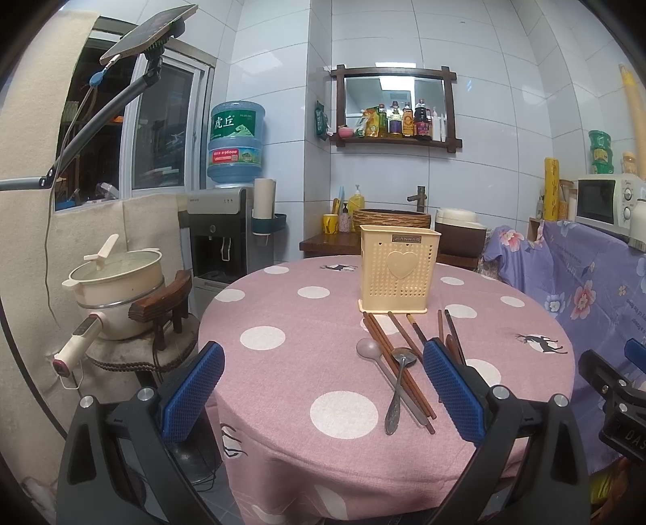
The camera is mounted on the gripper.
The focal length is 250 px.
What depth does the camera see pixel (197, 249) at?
1.046 m

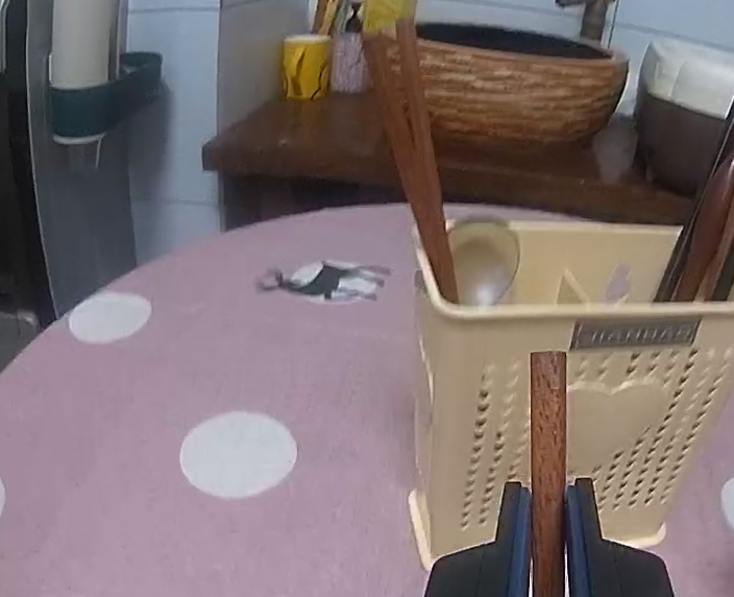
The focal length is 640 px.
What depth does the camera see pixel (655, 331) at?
0.217 m

